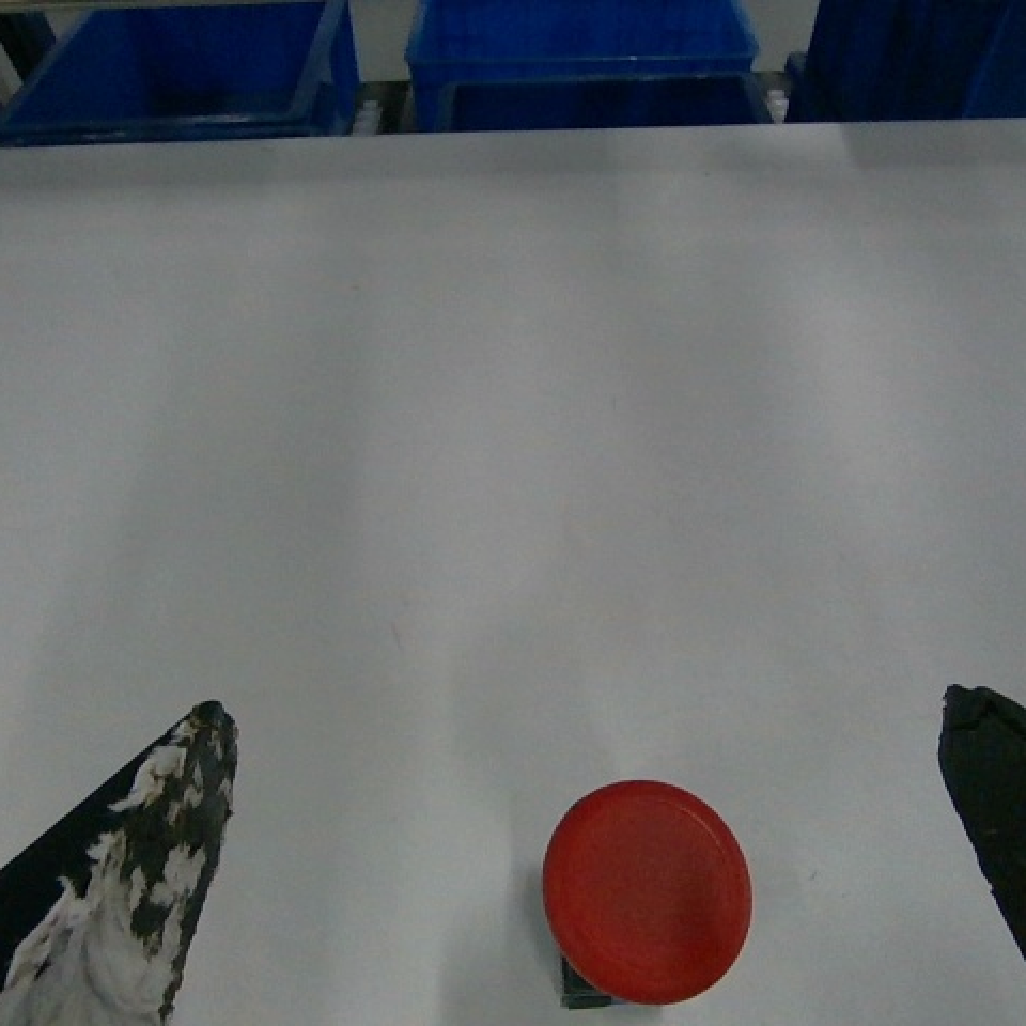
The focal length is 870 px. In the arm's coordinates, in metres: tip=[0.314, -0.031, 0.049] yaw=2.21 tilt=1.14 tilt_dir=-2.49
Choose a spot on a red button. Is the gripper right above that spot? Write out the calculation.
Red button: pixel (646, 890)
Going straight down, the gripper lands at: (581, 873)
Offset right in the picture: about 0.011 m
Offset up in the picture: about -0.003 m
Picture right, in the arm's axes = (cos(yaw), sin(yaw)) = (cos(2.21), sin(2.21)) = (-0.597, 0.803)
Picture up, in the arm's axes = (-sin(yaw), cos(yaw)) = (-0.803, -0.597)
Move = offset right * picture right + offset up * picture up = 0.011 * (-0.597, 0.803) + (-0.003) * (-0.803, -0.597) = (-0.004, 0.011) m
Target = tip + move = (0.314, -0.031) + (-0.004, 0.011) = (0.310, -0.020) m
Length of the move = sqrt((-0.004)^2 + 0.011^2) = 0.012 m
Lined up (within 0.02 m)? 0.012 < 0.02, so yes
